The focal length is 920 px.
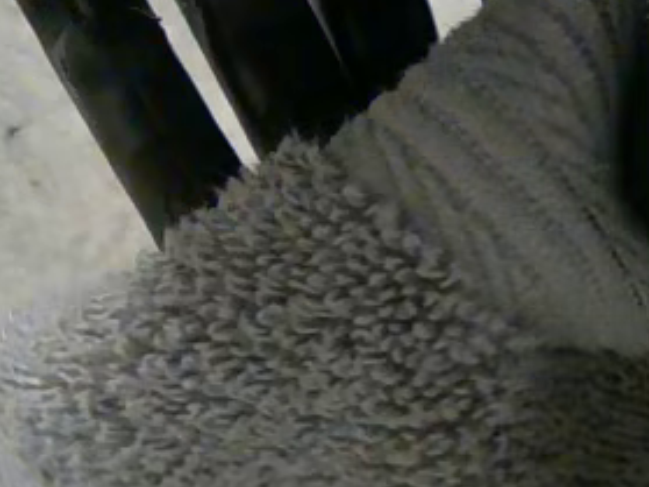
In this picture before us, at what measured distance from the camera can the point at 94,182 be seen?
57.7 cm

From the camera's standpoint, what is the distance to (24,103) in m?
0.57

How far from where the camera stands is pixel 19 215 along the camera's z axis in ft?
1.82

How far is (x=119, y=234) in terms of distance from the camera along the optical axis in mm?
578
